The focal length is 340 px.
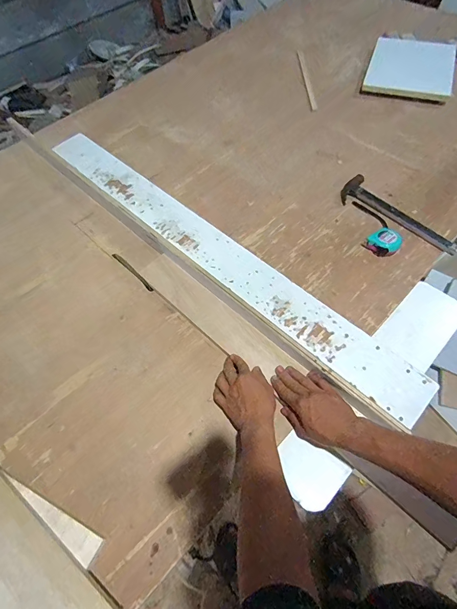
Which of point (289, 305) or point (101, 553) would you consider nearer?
point (101, 553)

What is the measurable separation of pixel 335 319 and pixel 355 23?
4.451 ft

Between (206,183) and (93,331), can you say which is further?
(206,183)

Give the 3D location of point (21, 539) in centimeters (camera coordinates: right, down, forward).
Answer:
(-32.1, 36.5, 53.2)

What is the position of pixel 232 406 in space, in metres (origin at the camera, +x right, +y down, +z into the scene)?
(0.008, 0.177, 0.597)

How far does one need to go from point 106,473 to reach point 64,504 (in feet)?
0.249

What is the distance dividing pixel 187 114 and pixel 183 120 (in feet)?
0.112

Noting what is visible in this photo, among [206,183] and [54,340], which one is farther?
[206,183]

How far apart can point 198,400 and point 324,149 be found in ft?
2.675

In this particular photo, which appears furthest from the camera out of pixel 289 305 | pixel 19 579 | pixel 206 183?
pixel 206 183

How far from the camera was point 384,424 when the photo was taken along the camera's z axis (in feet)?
1.900

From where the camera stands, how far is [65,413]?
667 mm

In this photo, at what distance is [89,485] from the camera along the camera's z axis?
0.595 metres

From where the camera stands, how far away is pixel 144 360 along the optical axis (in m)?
0.709

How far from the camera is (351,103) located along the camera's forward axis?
3.662ft

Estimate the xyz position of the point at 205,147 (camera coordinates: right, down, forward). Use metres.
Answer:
(-0.070, -0.483, 1.058)

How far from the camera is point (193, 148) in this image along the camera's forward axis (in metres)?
1.063

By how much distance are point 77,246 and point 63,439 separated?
47.3 centimetres

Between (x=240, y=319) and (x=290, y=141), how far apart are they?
659 mm

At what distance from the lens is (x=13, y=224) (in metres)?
0.922

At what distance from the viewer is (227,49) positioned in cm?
127.8

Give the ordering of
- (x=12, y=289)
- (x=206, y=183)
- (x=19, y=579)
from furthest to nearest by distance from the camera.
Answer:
1. (x=206, y=183)
2. (x=12, y=289)
3. (x=19, y=579)

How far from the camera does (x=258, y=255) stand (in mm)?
831
